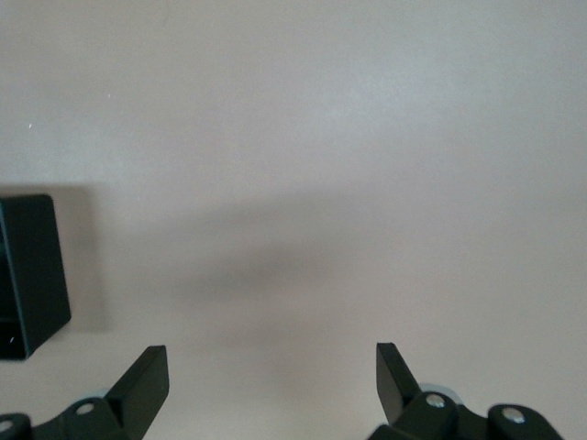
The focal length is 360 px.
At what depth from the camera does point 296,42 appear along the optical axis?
484mm

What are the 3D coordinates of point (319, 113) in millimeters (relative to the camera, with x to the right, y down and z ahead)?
(34, -153, 500)

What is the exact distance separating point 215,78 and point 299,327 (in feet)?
1.312

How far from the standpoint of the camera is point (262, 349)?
58.7cm

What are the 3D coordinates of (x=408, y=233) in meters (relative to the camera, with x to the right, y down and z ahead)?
(0.167, 0.018, 0.524)

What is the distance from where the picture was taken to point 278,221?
53.9 centimetres

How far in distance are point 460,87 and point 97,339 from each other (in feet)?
2.301

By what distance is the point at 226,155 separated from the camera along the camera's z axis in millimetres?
525

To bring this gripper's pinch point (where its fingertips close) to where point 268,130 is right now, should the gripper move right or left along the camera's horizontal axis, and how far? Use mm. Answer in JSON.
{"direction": "left", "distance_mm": 29}

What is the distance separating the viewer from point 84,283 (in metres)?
0.592

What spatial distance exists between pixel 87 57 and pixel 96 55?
15 mm

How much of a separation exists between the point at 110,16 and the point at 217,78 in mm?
175

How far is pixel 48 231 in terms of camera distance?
0.547m

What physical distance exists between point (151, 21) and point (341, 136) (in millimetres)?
313

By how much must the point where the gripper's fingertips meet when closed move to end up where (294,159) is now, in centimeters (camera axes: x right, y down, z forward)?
(0.9, -14.9, 35.4)

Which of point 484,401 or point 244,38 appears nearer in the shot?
point 244,38

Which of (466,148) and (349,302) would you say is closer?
(466,148)

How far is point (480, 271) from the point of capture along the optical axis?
20.68 inches

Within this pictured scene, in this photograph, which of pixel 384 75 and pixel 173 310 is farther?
pixel 173 310

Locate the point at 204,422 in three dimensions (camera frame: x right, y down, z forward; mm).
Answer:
(-164, 359, 629)

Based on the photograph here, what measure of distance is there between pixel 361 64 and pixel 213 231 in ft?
1.064

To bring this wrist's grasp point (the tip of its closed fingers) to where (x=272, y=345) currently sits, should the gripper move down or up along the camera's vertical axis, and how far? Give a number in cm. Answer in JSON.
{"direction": "down", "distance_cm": 14.4}

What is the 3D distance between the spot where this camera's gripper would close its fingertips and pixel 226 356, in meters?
0.475

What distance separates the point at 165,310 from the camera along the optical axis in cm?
58.9

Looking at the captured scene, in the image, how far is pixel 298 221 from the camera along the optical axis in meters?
0.536
